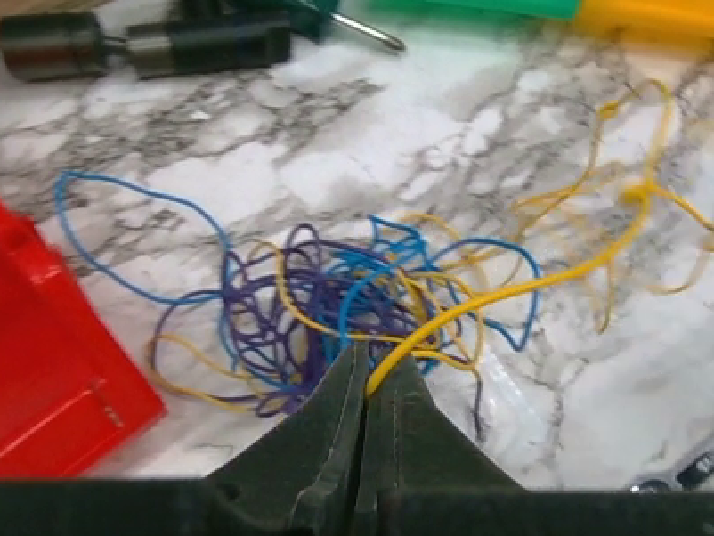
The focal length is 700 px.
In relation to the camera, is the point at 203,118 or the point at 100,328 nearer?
the point at 100,328

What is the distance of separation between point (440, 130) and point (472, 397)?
137 millimetres

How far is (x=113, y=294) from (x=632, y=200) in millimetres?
247

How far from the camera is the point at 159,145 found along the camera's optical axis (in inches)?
12.93

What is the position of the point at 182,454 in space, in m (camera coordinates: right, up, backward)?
(-0.066, -0.071, -0.268)

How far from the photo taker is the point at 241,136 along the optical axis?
0.335 meters

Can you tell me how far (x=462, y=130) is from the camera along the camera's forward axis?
1.145 feet

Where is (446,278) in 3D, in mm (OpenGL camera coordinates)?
(40, -5, -307)

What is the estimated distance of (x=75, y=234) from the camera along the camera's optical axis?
1.000 ft

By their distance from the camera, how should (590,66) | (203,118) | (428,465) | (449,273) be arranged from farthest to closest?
1. (590,66)
2. (203,118)
3. (449,273)
4. (428,465)

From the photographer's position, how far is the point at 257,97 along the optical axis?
1.134 feet

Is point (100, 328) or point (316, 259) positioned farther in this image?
point (316, 259)

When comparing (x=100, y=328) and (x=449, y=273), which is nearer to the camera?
(x=100, y=328)

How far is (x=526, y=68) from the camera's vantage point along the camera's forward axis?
1.219ft

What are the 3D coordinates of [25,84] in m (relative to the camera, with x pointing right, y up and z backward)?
(-0.154, 0.085, -0.336)

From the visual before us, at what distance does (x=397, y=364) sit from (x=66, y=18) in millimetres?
267

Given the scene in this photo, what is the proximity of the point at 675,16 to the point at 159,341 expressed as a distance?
303mm

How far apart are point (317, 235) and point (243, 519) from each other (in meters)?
0.275

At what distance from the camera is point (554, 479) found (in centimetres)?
27.6

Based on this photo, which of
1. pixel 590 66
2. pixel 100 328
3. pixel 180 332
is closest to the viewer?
pixel 100 328

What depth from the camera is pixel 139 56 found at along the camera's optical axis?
328 millimetres

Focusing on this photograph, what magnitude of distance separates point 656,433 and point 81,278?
251 millimetres

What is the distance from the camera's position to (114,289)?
0.970 ft
